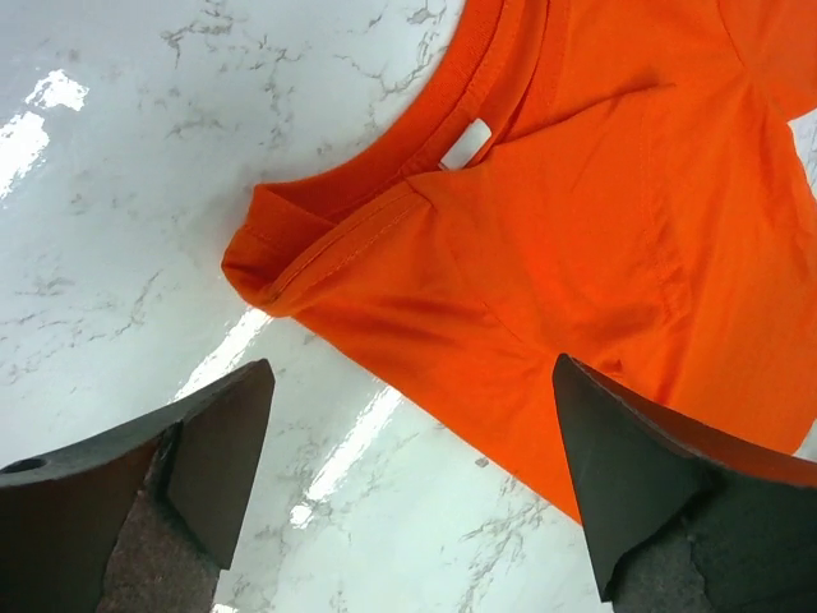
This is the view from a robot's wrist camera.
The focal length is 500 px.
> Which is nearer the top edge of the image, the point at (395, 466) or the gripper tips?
The gripper tips
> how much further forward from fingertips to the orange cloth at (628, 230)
Roughly 14.7 cm
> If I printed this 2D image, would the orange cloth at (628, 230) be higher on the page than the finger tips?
Yes
